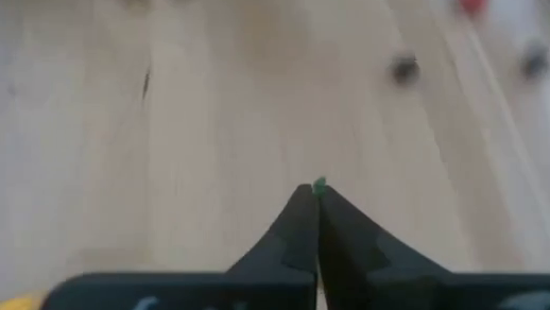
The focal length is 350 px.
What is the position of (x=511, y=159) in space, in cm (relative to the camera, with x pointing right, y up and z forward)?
(20.4, -0.4, 29.1)

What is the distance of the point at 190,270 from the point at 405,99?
217 mm

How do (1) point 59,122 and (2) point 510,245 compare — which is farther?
(2) point 510,245

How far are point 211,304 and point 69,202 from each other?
0.213 meters

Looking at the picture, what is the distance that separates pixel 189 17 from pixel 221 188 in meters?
0.148

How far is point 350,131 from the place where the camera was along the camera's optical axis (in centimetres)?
27.1

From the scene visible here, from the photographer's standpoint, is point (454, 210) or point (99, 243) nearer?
point (99, 243)

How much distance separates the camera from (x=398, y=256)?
0.211 ft

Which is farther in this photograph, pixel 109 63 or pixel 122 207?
pixel 109 63

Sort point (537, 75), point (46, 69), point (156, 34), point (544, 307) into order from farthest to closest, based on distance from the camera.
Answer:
point (537, 75)
point (156, 34)
point (46, 69)
point (544, 307)

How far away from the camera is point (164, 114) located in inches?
9.73

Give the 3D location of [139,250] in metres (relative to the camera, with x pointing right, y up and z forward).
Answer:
(-0.081, -0.057, 0.211)

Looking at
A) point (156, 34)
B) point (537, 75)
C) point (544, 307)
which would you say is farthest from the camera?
point (537, 75)

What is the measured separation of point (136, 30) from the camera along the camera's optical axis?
0.269 m

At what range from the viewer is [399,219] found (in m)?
0.251

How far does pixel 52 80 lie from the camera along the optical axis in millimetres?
241

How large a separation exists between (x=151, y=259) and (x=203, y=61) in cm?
15.0

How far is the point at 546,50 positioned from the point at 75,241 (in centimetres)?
46.1

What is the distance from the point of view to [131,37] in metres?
0.265

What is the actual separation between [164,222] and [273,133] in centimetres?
9.8

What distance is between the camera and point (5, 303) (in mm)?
187

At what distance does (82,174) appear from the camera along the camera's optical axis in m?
0.221

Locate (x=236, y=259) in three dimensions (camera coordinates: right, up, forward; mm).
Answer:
(-24, -66, 220)
